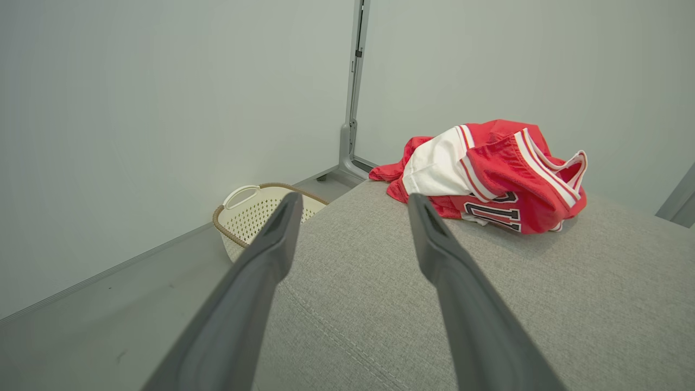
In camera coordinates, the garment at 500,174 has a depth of 28 cm.
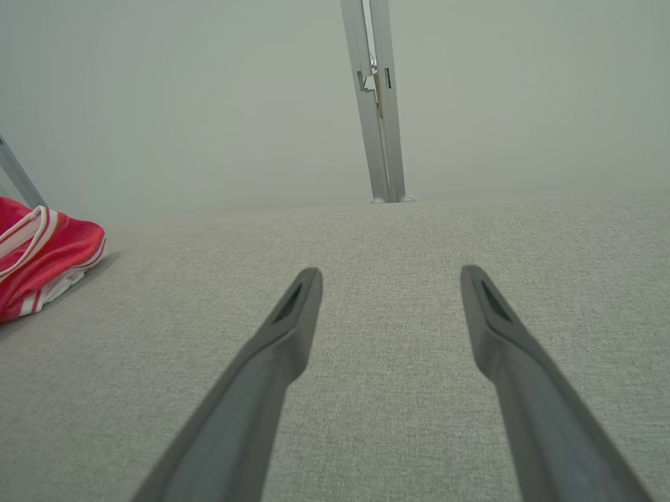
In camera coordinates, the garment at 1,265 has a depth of 38 cm.
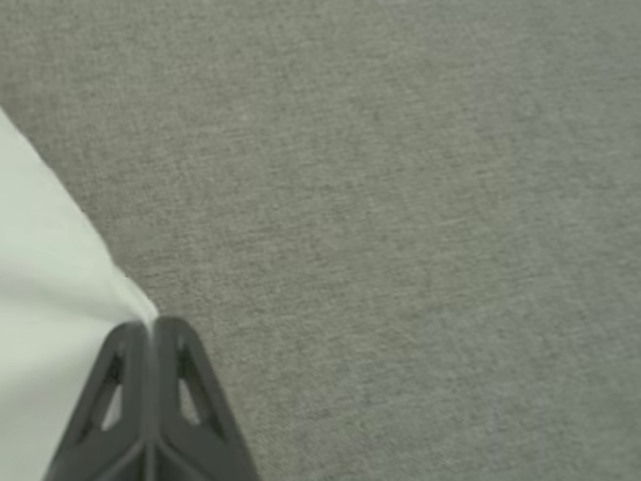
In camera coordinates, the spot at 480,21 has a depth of 25 cm.
